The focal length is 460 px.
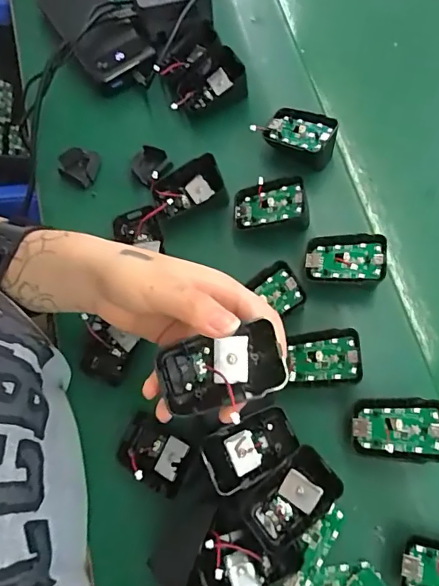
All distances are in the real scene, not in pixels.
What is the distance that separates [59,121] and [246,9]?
24.9cm

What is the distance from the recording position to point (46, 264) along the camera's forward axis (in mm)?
340

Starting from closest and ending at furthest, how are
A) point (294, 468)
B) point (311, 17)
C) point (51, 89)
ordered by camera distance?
point (294, 468) < point (51, 89) < point (311, 17)

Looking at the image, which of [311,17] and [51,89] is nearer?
[51,89]

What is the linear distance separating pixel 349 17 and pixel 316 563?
1375 mm

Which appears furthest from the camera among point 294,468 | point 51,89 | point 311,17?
point 311,17

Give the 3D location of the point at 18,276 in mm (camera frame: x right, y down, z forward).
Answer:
(-135, -14, 352)

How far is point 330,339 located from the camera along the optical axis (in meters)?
0.357

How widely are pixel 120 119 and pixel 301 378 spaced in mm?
329

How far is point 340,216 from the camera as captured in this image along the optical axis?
445mm

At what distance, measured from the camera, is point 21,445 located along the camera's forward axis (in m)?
0.282

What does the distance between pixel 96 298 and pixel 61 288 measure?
0.031 m

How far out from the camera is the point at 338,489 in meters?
0.318

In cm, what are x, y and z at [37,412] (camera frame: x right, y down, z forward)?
(-10.6, 7.2, 30.7)

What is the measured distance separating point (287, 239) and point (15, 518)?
0.288m

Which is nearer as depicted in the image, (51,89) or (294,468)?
(294,468)

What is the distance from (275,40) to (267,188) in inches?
8.25

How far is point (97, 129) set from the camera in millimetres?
494

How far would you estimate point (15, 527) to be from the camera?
26.1 centimetres

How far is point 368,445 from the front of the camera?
0.339 meters

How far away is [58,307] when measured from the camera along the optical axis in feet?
1.155

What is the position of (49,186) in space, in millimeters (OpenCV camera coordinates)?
(-160, -109, 488)
